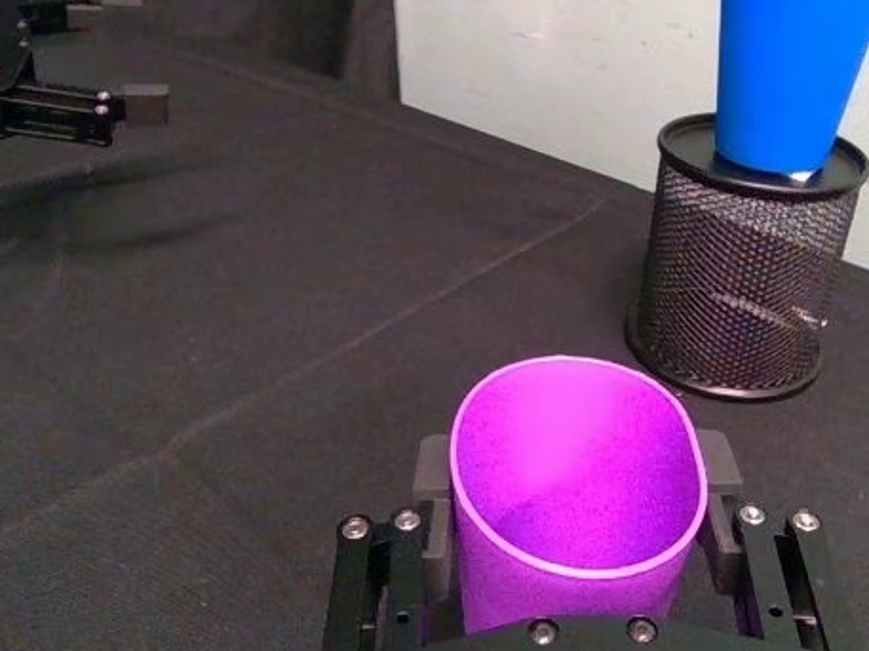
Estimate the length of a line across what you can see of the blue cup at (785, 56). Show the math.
Physical span ≈ 5.0 cm
Edge pixels: (719, 51), (861, 62)
Span in the image = √((861 - 719)² + (62 - 51)²) = 142 px
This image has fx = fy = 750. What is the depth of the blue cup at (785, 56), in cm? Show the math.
Depth = focal length · physical span / span in the image = 750 · 5.0 / 142 = 26.4 cm
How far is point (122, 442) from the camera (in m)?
0.27
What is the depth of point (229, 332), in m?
0.34
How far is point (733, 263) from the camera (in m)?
0.29
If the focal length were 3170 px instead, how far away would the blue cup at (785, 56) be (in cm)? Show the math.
Depth = focal length · physical span / span in the image = 3170 · 5.0 / 142 = 111.6 cm
